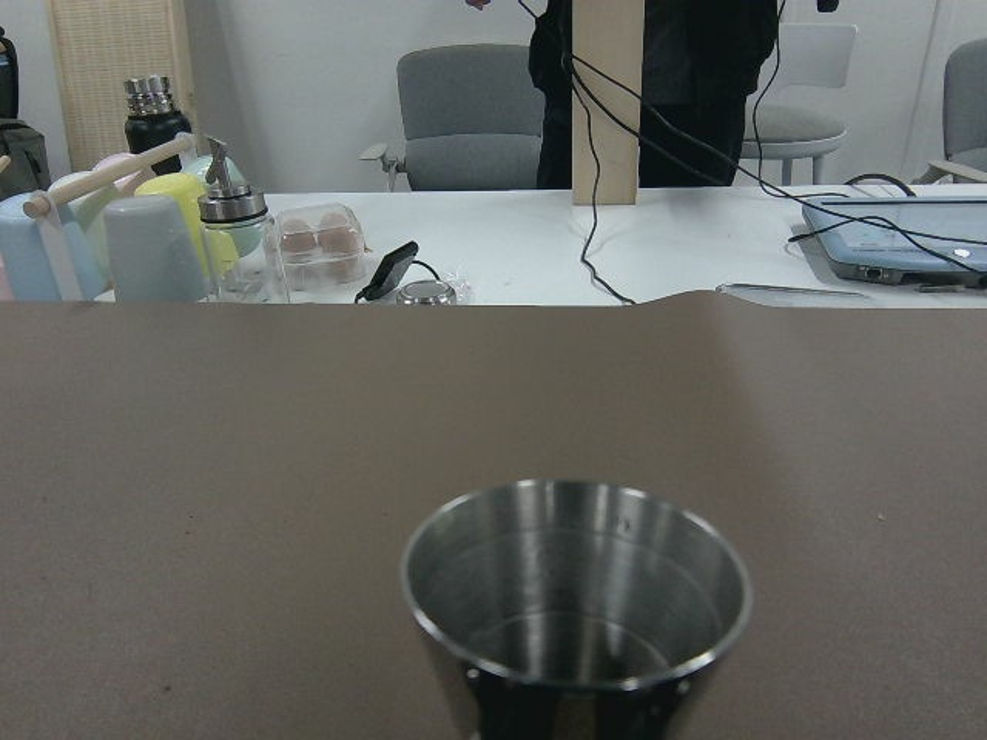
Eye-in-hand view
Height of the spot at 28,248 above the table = 1.1 inches.
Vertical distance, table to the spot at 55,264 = 0.6 inches.
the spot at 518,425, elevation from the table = 0.0 inches.
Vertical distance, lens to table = 8.2 inches.
